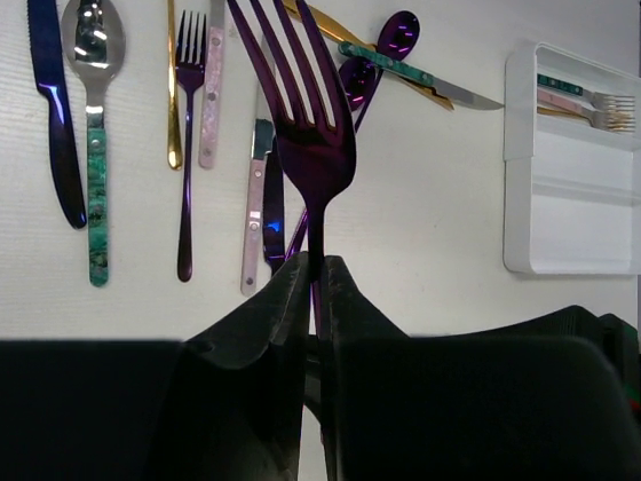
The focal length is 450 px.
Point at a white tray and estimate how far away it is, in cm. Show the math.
Location: (582, 200)
Edge pixels: (581, 272), (584, 59)
Span in pixels = √((584 − 581)² + (272 − 59)²) = 213 px
True span ≈ 27.1 cm
Distance = focal length × true span ÷ span in pixels = 450 × 27.1 ÷ 213 = 57.3 cm
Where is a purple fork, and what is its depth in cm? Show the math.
Location: (192, 42)
Edge pixels: (191, 13), (191, 277)
Span in pixels = 277 − 13 = 264 px
True span ≈ 21.5 cm
Distance = focal length × true span ÷ span in pixels = 450 × 21.5 ÷ 264 = 36.6 cm
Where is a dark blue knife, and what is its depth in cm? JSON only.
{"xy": [45, 37], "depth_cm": 31.4}
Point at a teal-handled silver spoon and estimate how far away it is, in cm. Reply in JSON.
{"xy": [93, 34], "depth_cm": 31.1}
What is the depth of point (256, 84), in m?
0.390
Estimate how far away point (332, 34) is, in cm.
42.1
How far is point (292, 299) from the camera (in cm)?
10.6
